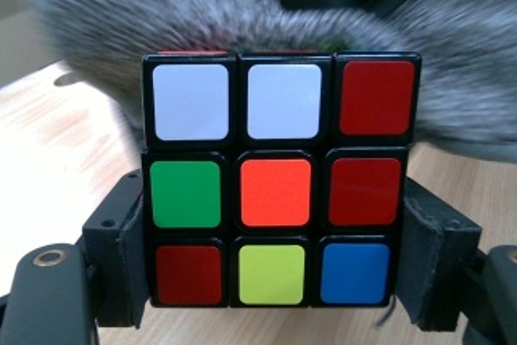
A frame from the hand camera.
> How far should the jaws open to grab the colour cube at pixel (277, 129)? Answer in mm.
60 mm or so.
